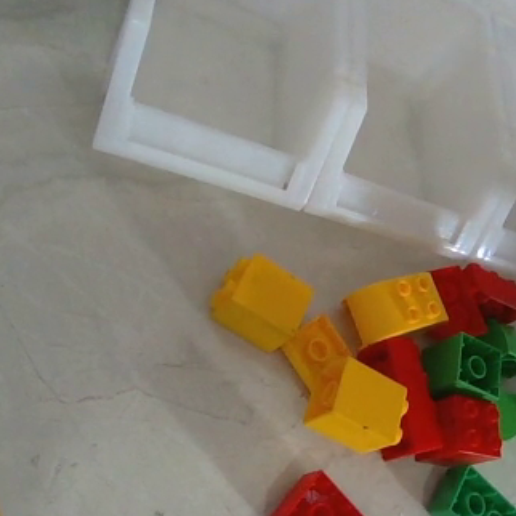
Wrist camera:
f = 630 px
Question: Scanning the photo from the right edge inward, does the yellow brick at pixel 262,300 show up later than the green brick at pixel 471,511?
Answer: yes

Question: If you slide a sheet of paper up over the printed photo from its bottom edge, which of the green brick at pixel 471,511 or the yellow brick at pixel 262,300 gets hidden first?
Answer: the green brick

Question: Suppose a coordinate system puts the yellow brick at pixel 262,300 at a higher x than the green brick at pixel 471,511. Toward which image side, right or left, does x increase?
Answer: left

